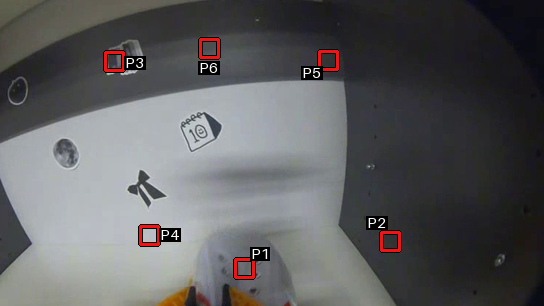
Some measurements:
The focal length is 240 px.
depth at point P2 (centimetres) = 18.7
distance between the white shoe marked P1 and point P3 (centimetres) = 26.1
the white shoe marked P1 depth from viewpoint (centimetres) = 17.0
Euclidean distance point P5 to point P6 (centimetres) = 12.4
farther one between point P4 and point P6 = point P4
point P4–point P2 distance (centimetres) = 27.2
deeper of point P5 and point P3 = point P5
